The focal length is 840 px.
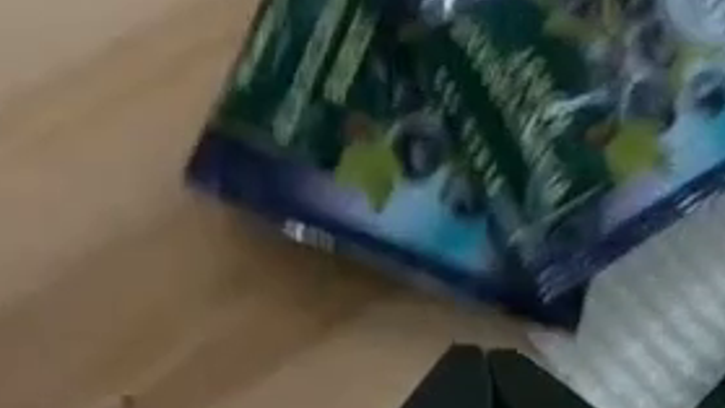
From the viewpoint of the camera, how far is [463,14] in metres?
0.157

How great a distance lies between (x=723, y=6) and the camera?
0.531 feet

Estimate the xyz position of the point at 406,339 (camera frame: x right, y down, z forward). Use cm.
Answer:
(0.9, 2.6, 16.1)

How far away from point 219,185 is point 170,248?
17 mm

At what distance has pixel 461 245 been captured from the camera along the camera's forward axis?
0.154 metres

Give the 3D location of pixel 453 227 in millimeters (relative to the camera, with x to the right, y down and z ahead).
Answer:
(17, 4, 154)

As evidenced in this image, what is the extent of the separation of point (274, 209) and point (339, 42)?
0.106 feet

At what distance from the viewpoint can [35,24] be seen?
16.1 centimetres

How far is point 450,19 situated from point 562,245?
1.82 inches

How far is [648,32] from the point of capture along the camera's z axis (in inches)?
6.25

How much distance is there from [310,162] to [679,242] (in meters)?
0.076

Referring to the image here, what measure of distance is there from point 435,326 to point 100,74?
0.258ft

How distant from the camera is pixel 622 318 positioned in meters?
0.163

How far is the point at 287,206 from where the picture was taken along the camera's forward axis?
0.152 meters

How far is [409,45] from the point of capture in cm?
15.5

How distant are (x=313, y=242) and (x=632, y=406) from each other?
7.1 cm

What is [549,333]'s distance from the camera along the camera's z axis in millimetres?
161

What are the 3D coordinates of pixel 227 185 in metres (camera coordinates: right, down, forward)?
(-0.024, -0.003, 0.151)
